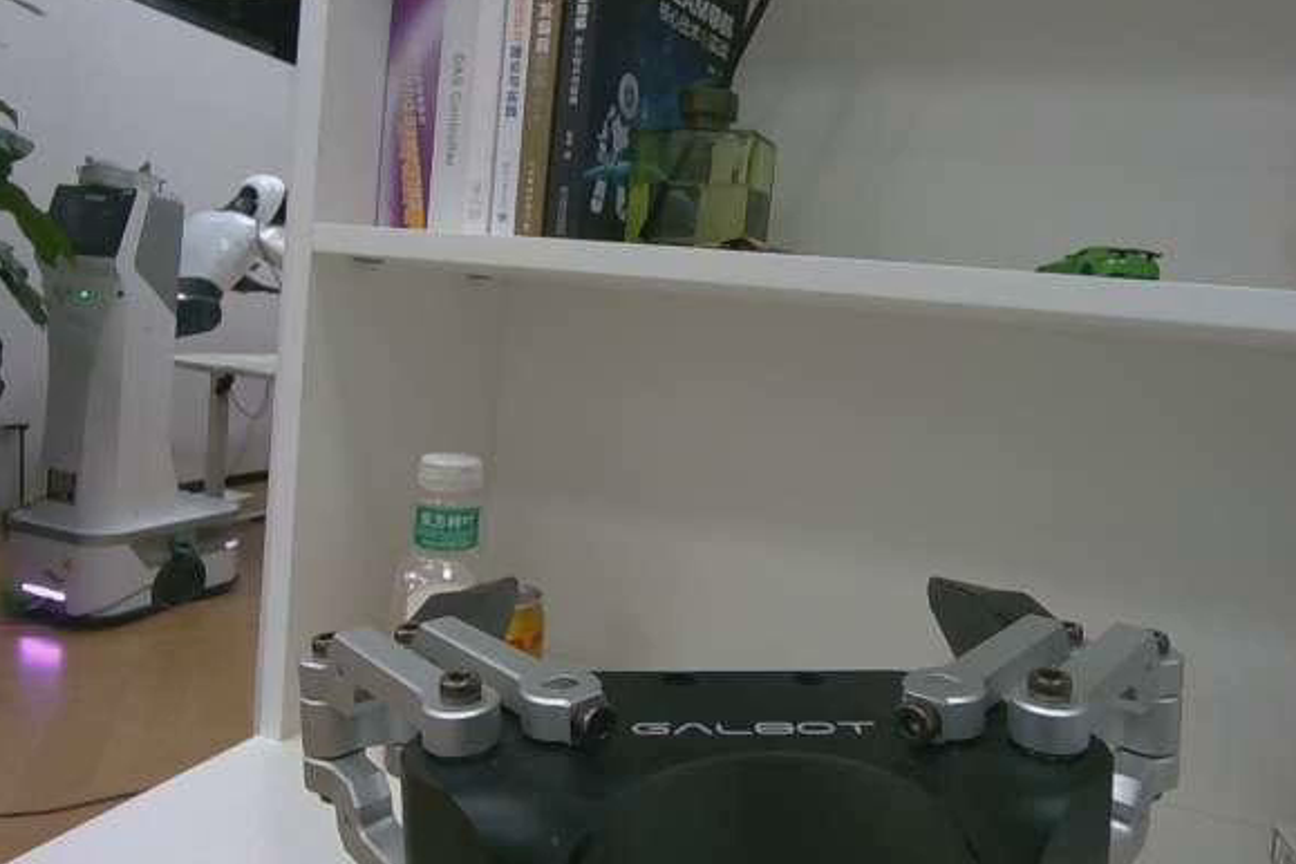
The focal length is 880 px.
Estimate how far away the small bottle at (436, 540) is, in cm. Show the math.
Real size ≈ 4.0 cm
Edges: (412, 537), (476, 546)
Size in the image = √((476 - 412)² + (546 - 537)²) = 65 px
Distance = focal length · real size / size in the image = 880 · 4.0 / 65 = 54.2 cm
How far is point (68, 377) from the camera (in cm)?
250.4
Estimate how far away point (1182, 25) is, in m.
0.586
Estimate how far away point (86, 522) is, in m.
2.490
